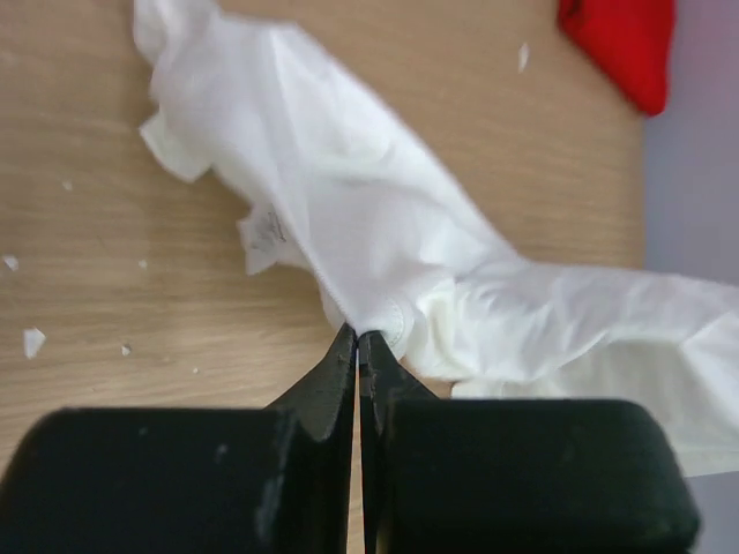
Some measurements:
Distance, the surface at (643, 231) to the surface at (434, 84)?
approximately 0.456 metres
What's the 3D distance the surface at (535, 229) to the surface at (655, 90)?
approximately 0.334 metres
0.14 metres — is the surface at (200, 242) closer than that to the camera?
nope
